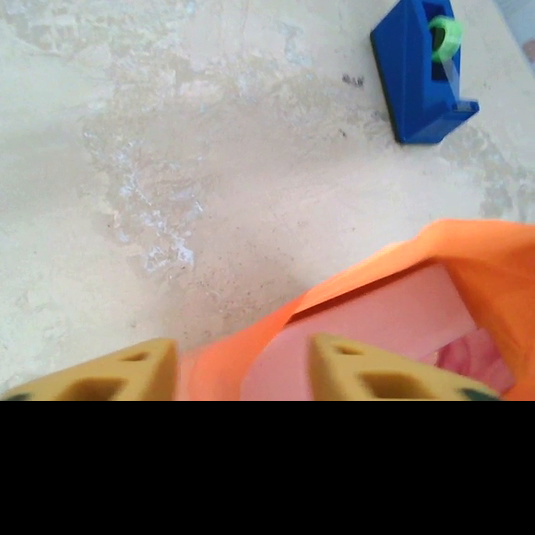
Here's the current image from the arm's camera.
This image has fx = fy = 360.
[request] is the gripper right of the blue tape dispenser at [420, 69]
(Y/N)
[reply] N
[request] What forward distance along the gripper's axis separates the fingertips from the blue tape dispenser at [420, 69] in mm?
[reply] 336mm
